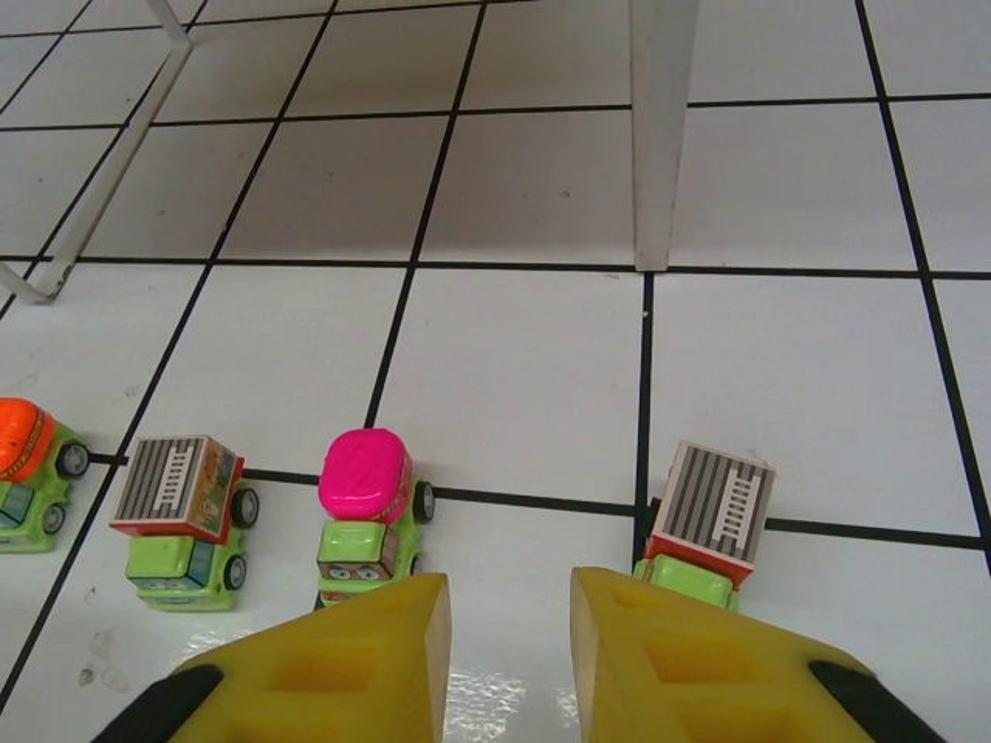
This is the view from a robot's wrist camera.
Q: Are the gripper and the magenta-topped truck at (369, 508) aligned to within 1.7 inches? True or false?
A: False
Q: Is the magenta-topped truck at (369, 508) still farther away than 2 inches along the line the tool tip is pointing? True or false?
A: True
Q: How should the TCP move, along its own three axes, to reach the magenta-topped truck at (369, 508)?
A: Left by 1.5 inches, down by 1.6 inches and forward by 2.9 inches
